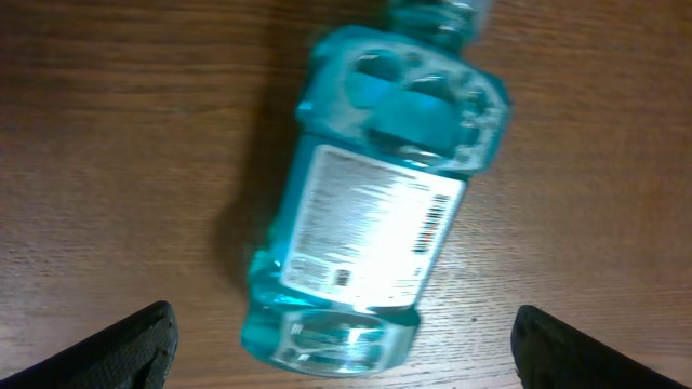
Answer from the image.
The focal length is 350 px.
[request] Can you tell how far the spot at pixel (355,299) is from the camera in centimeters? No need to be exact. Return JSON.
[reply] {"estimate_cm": 14}
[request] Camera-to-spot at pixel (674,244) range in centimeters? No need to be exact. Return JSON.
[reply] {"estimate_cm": 21}
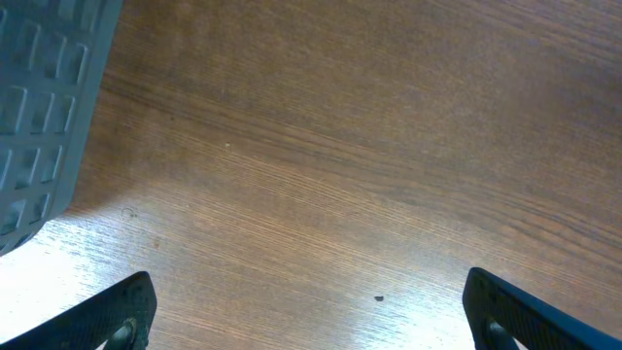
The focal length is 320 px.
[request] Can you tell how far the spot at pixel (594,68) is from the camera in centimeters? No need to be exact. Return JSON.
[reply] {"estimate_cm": 28}
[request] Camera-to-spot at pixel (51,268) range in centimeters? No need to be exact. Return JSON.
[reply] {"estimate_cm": 28}
